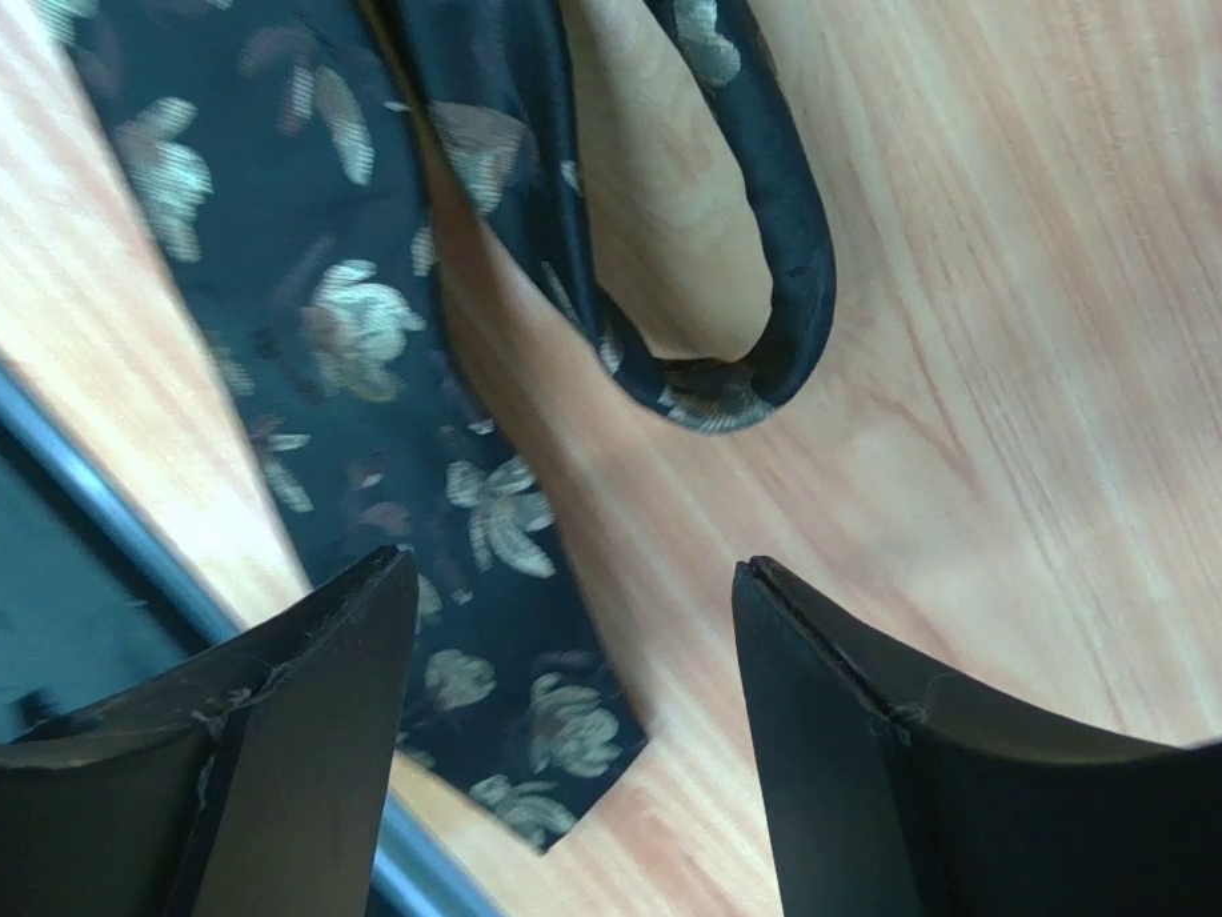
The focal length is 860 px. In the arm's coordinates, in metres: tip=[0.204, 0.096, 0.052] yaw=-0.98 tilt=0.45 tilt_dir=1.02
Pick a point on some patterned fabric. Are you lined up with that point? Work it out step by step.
Patterned fabric: pixel (253, 111)
Where the gripper would land: (609, 464)
Gap right in the picture ≈ -0.069 m
Gap up in the picture ≈ 0.071 m
Picture right, in the arm's axes = (cos(yaw), sin(yaw)) = (cos(-0.98), sin(-0.98)) = (0.557, -0.830)
Picture up, in the arm's axes = (-sin(yaw), cos(yaw)) = (0.830, 0.557)
Move = gap right * picture right + gap up * picture up = -0.069 * (0.557, -0.830) + 0.071 * (0.830, 0.557) = (0.020, 0.097) m
Goal = tip + move = (0.204, 0.096) + (0.020, 0.097) = (0.224, 0.193) m
Distance to move = sqrt(0.020^2 + 0.097^2) = 0.099 m
Lined up (within 0.02 m)? 0.099 >= 0.02, so no
